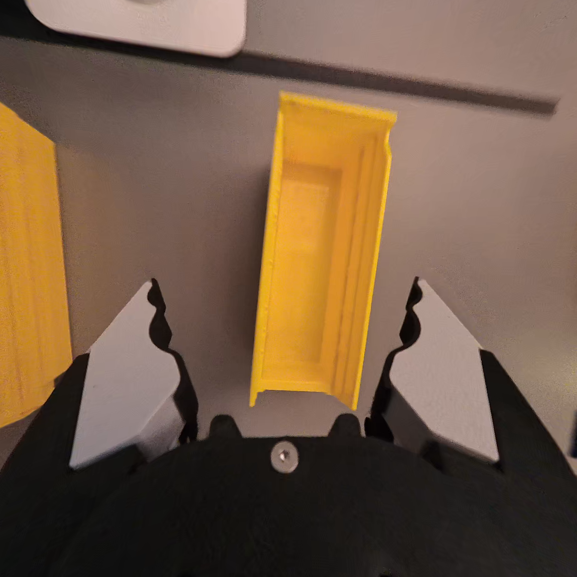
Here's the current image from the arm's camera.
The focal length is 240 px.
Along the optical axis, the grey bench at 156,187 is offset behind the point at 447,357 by 21.5 centimeters.
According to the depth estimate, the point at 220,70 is 28.7 centimeters from the camera.
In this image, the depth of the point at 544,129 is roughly 34.0 centimeters.
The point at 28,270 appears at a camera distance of 23.5 centimeters.
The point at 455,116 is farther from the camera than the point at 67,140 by 4.9 centimeters.
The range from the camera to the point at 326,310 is 32.8 centimeters.
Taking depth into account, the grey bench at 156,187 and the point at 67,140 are 10.5 centimeters apart.
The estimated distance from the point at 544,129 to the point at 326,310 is 39.9 centimeters.
